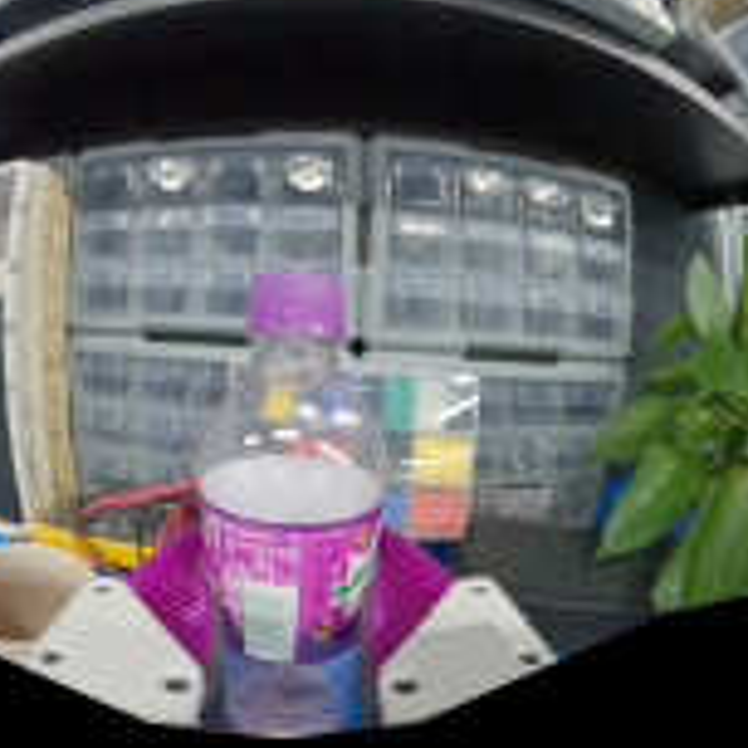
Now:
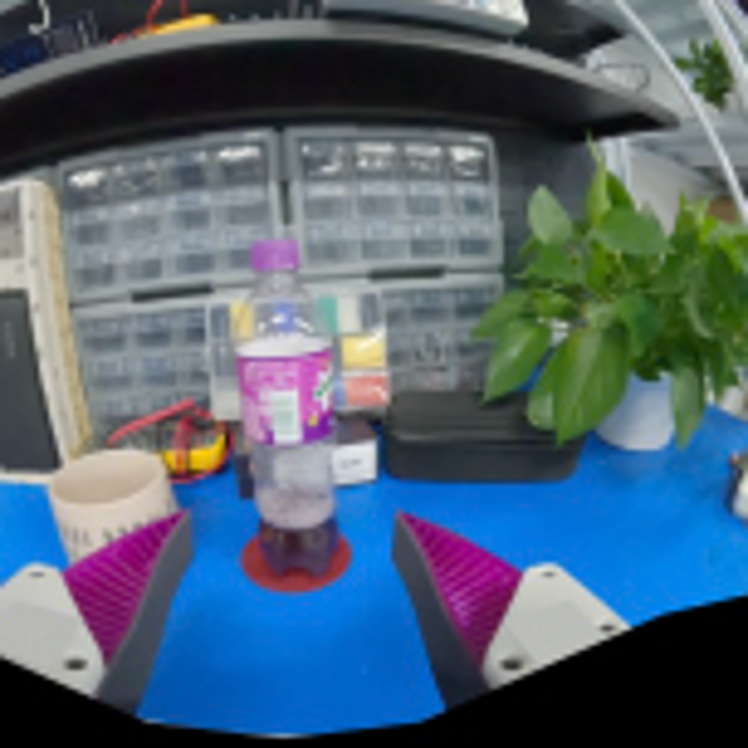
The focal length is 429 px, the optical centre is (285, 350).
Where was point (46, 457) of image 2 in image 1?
[9, 507]
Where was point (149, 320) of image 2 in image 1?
[161, 367]
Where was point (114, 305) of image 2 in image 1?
[121, 340]
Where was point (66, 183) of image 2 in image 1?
[86, 176]
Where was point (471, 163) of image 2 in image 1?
[604, 216]
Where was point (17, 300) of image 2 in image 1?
out of view
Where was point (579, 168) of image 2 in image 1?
[697, 243]
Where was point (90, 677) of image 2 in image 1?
on the gripper
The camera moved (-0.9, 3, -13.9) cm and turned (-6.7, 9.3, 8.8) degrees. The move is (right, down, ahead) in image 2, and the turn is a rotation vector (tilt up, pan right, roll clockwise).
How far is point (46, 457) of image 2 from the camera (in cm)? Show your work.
Same point in image 1: (9, 507)
Lens distortion: too large to triangulate
Estimated depth ≈ 43.7 cm
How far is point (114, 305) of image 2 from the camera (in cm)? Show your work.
Same point in image 1: (121, 340)
Lens distortion: too large to triangulate
Estimated depth ≈ 48.6 cm
